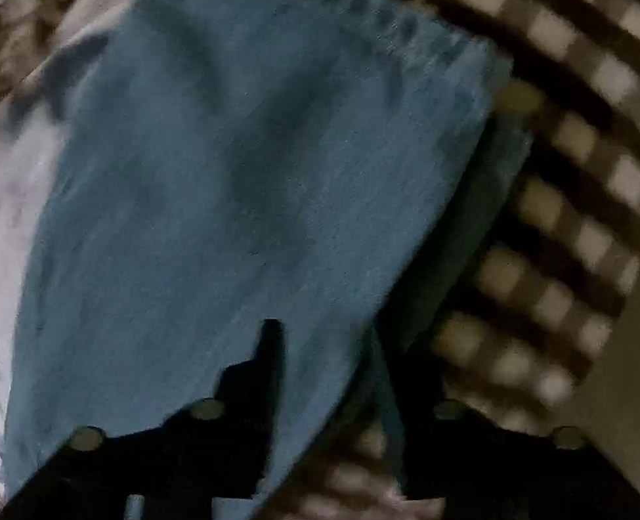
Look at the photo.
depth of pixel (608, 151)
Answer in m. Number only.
0.123
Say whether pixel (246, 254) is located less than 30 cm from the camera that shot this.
Yes
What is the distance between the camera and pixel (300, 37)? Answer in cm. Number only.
13.9
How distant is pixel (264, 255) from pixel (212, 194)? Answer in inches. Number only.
1.3
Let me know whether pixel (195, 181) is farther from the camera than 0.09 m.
Yes
